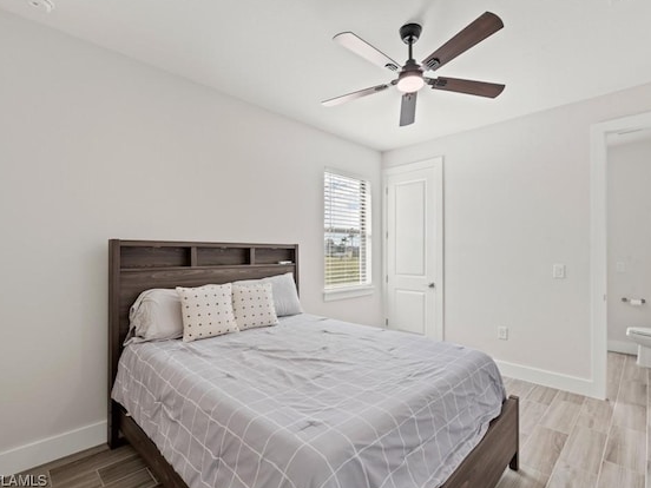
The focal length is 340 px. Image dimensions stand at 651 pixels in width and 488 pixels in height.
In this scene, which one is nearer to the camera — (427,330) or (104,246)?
(104,246)

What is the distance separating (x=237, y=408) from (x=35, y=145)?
207 cm

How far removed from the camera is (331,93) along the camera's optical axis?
299cm

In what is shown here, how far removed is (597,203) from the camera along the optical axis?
2.91 metres

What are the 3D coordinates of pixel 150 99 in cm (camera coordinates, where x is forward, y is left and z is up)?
(262, 132, 109)

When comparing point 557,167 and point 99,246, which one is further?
point 557,167

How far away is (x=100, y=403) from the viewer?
93.9 inches

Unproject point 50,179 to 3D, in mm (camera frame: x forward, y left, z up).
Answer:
(2213, 1720, 404)

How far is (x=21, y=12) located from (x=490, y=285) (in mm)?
4338

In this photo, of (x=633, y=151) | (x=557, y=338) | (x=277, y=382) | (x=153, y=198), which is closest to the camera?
(x=277, y=382)

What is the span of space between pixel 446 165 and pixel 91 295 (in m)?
3.69

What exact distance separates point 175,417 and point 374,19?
243 cm

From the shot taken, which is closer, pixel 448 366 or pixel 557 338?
pixel 448 366

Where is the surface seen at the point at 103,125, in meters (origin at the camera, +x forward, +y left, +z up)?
(2.41, 1.52, 0.82)

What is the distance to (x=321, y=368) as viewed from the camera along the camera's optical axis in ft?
5.74

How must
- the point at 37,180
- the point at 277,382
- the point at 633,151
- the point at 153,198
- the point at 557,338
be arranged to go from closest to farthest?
the point at 277,382
the point at 37,180
the point at 153,198
the point at 557,338
the point at 633,151

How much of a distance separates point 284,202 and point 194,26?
1.70 meters

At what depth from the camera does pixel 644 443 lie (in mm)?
2153

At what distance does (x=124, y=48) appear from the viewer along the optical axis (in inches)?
95.7

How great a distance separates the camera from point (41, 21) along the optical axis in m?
2.19

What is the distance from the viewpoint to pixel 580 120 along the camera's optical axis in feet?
9.89

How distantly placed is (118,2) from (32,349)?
2.11 meters

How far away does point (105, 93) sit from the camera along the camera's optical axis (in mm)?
2421
